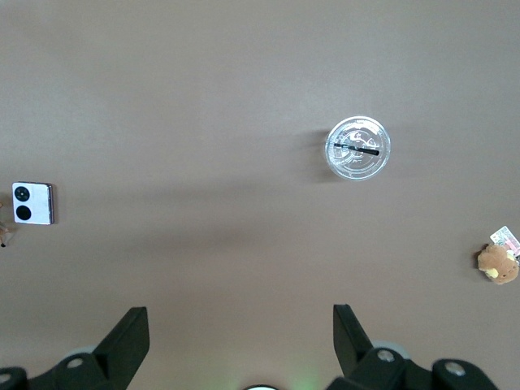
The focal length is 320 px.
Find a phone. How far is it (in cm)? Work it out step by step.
Position in the image: (33, 202)
Opposite edges: (33, 182), (33, 223)
Apparent size = 223 - 182 = 41 px
True size ≈ 8.7 cm
Depth = focal length · true size / apparent size = 320 · 8.7 / 41 = 67.9 cm
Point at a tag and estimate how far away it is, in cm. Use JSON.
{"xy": [502, 237], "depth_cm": 62.2}
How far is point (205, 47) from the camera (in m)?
0.59
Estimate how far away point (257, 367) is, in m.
0.70
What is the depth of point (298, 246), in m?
0.65
